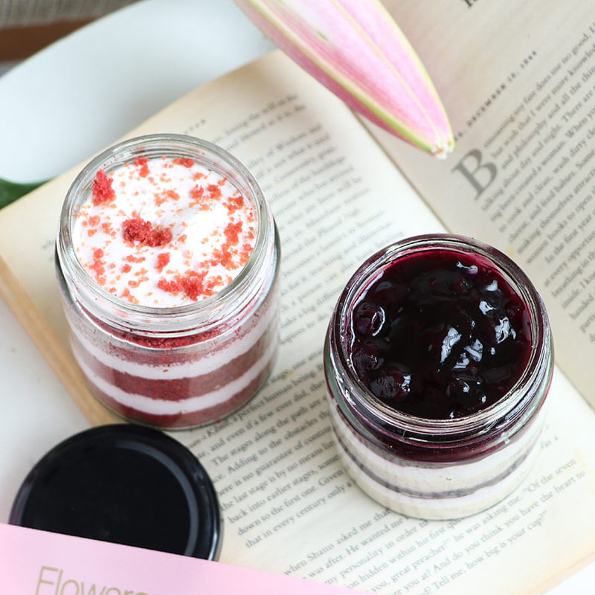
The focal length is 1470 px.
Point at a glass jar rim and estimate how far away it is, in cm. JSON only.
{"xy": [464, 422], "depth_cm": 41.2}
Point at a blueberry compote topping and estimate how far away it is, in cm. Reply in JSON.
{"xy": [439, 335], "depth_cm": 42.2}
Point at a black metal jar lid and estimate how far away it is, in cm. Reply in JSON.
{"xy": [123, 492], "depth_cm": 47.6}
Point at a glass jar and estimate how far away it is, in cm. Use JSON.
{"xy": [183, 335], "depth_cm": 43.6}
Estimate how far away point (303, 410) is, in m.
0.50
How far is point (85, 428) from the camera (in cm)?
49.6
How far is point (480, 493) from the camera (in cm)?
46.2
